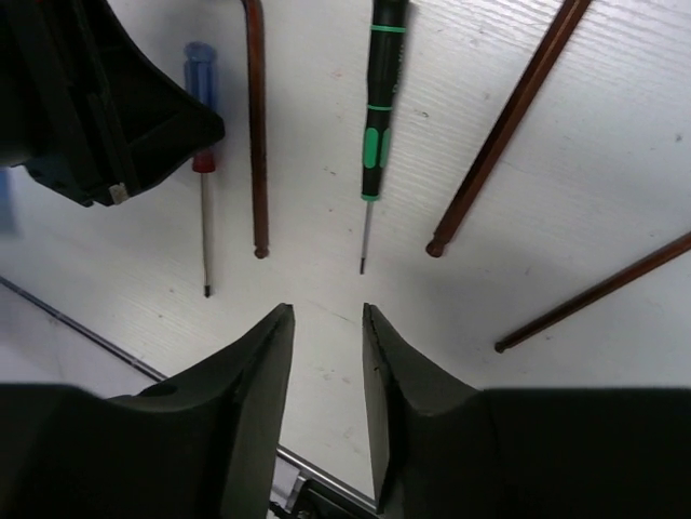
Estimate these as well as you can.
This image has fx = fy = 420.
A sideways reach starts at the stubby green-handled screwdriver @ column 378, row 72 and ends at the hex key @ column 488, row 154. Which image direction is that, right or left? right
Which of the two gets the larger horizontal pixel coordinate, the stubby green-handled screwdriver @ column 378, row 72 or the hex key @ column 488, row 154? the hex key
